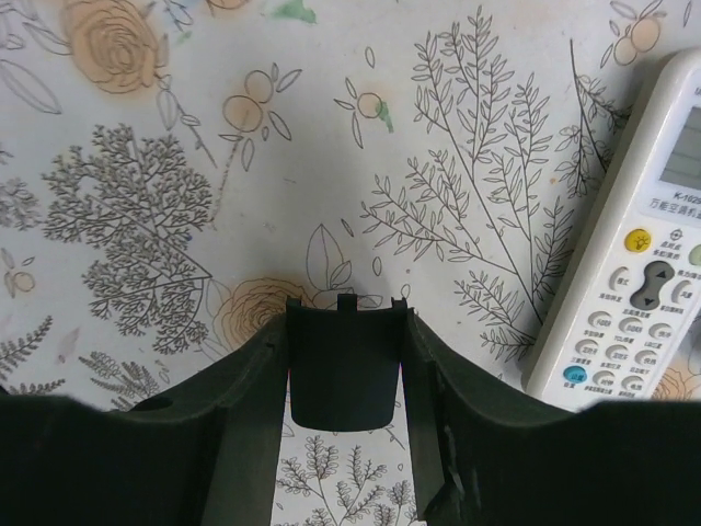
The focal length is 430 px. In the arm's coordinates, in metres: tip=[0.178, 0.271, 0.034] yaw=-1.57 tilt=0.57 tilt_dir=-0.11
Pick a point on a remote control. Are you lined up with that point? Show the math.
Remote control: at (627, 304)
Spot straight below the gripper: (346, 323)
Offset right in the picture ≈ 0.098 m
Offset up in the picture ≈ 0.006 m
Picture right, in the arm's axes = (cos(yaw), sin(yaw)) = (cos(-1.57), sin(-1.57)) = (0.001, -1.000)
Picture up, in the arm's axes = (-sin(yaw), cos(yaw)) = (1.000, 0.001)
Move = offset right * picture right + offset up * picture up = 0.098 * (0.001, -1.000) + 0.006 * (1.000, 0.001) = (0.006, -0.098) m
New position = tip + move = (0.178, 0.271) + (0.006, -0.098) = (0.184, 0.173) m
Length of the move = sqrt(0.006^2 + (-0.098)^2) = 0.098 m
Lined up (within 0.02 m)? 0.098 >= 0.02, so no
